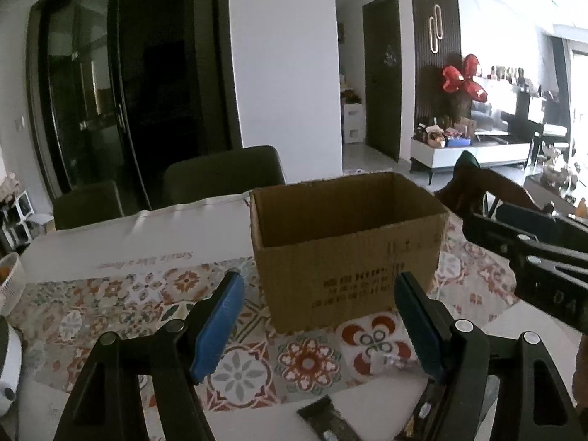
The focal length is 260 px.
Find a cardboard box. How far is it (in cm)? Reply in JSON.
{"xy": [332, 244], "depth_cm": 25.0}
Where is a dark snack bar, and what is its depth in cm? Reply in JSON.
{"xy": [323, 424], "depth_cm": 19.5}
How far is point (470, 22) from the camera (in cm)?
194.4
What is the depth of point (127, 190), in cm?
135.8
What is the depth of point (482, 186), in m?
0.631
